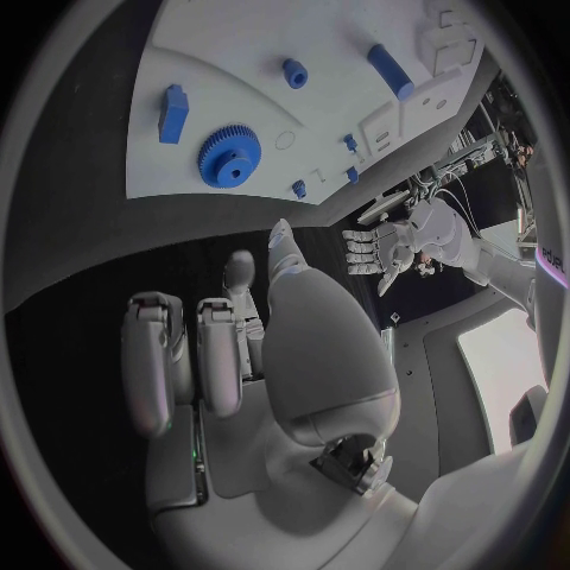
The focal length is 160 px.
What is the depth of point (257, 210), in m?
0.277
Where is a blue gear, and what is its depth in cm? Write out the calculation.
Location: (230, 154)
Edge pixels: (229, 126), (229, 187)
Size in the image = 187 − 126 = 61 px
Real size ≈ 4.6 cm
Depth = focal length × real size / size in the image = 160 × 4.6 / 61 = 12.1 cm
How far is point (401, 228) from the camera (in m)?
0.290
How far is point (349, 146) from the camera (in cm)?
17.4
